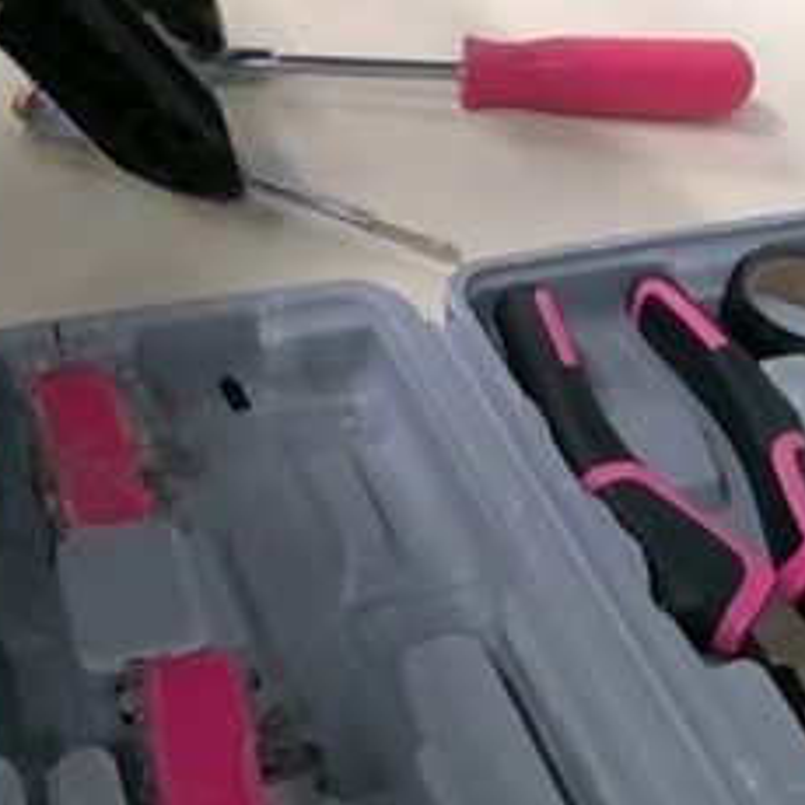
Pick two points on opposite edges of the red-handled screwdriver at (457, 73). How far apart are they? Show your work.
True size ≈ 15.1 cm
Opposite edges: (218, 68), (754, 80)
Size in the image = √((754 − 218)² + (80 − 68)²) = 536 px
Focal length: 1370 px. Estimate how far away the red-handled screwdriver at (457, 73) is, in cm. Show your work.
Distance from the camera = focal length × true size ÷ size in the image = 1370 × 15.1 ÷ 536 = 38.6 cm
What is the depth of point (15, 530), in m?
0.26
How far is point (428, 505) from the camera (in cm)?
26.3
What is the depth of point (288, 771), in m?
0.22
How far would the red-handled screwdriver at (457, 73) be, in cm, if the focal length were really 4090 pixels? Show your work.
Distance from the camera = focal length × true size ÷ size in the image = 4090 × 15.1 ÷ 536 = 115.2 cm
